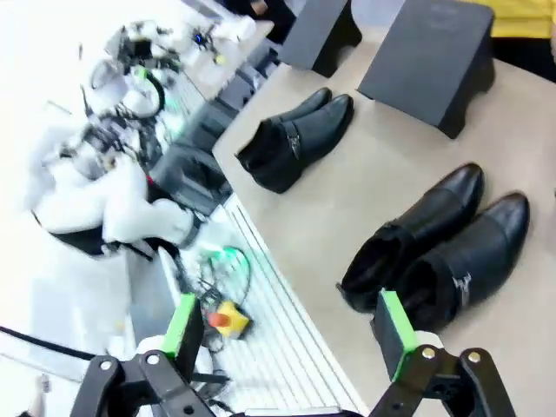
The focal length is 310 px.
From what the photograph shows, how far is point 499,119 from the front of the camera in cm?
41.0

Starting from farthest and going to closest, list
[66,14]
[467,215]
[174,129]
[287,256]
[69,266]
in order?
[66,14]
[174,129]
[69,266]
[287,256]
[467,215]

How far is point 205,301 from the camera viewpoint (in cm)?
93.1

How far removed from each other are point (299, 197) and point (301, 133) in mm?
136

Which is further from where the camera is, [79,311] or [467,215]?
[79,311]

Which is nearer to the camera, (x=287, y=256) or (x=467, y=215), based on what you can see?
(x=467, y=215)

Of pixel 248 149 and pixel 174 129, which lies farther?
pixel 174 129

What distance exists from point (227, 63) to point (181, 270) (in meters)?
1.318

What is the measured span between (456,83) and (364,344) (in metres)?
0.428

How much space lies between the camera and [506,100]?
40.7cm

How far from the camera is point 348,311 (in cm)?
48.4

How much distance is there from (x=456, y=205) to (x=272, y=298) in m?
0.540

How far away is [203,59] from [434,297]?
2423 millimetres

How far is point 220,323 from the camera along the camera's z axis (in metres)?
0.755

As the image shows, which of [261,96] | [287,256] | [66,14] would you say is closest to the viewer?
[287,256]

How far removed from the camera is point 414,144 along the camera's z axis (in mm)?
517

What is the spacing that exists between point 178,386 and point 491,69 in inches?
23.63

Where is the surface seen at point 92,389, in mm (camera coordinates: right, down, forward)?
(-57, 54, 74)

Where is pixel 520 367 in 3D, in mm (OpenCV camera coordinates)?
(298, 189, 270)

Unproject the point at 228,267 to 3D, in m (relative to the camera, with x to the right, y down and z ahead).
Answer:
(-0.158, 0.163, 0.960)

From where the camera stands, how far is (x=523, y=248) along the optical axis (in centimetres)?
32.8

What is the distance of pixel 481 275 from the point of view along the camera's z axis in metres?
0.311

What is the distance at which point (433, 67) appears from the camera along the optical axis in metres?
0.440
